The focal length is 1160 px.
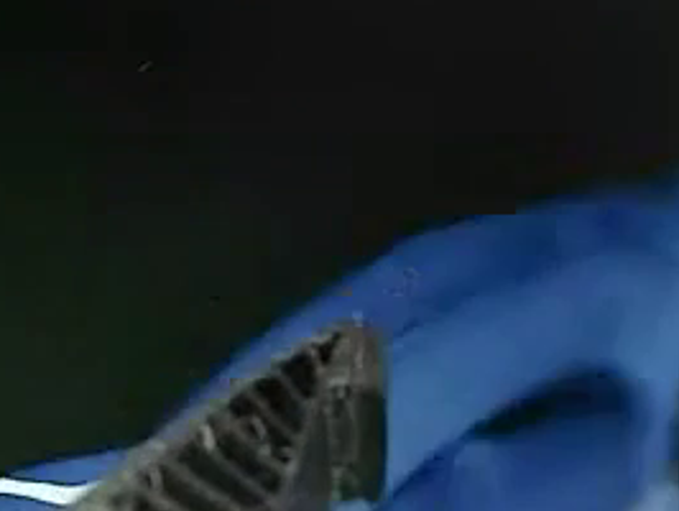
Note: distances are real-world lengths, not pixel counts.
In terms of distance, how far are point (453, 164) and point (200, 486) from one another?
183 millimetres

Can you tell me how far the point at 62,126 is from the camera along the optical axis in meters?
0.28

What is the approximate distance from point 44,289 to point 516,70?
12.4 cm

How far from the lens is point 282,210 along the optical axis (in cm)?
27.5

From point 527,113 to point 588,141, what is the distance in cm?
1.7

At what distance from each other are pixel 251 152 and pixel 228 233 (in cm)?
2.1

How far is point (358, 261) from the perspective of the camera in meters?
0.27

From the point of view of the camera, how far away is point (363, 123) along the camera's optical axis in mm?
282

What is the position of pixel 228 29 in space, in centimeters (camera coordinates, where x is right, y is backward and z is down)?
(-2.8, -28.9, -5.7)

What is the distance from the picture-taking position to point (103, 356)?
0.870 ft

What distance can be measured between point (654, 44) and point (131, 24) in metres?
0.13

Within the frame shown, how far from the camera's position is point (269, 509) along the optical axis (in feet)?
0.34

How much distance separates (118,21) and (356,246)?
8.3cm

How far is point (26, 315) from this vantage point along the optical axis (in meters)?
0.27

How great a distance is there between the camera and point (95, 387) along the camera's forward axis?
0.864 ft

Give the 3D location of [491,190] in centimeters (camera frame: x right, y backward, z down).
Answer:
(3.7, -27.7, -1.6)

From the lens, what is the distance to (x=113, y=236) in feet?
0.90

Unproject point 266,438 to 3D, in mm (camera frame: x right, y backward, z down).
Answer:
(-7, -113, 17)
